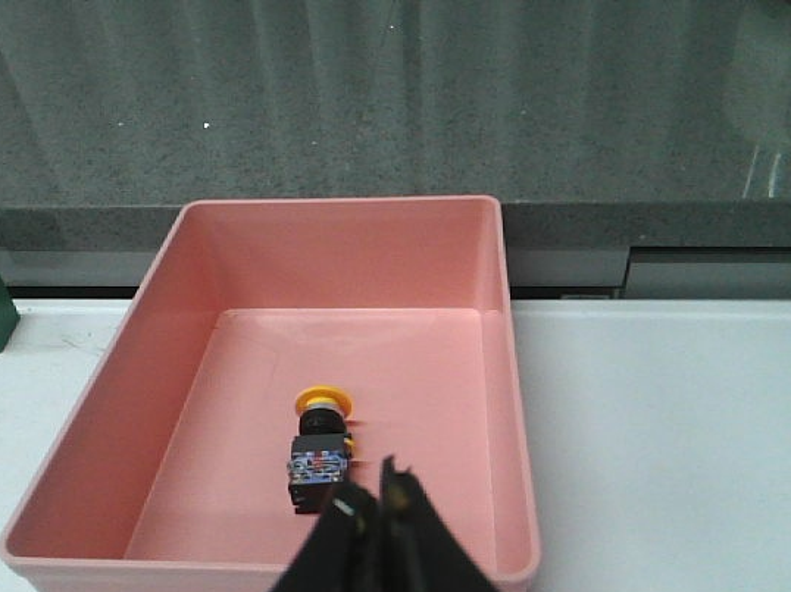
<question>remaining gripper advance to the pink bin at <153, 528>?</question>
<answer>27.6cm</answer>
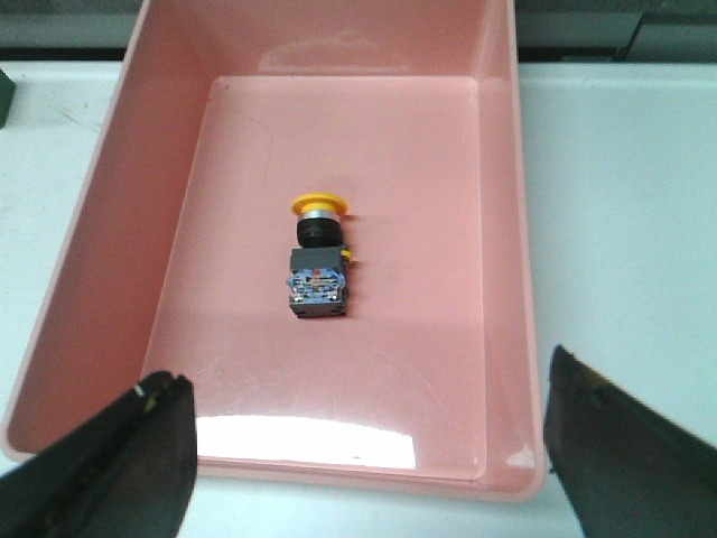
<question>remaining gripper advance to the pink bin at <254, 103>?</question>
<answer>35.9cm</answer>
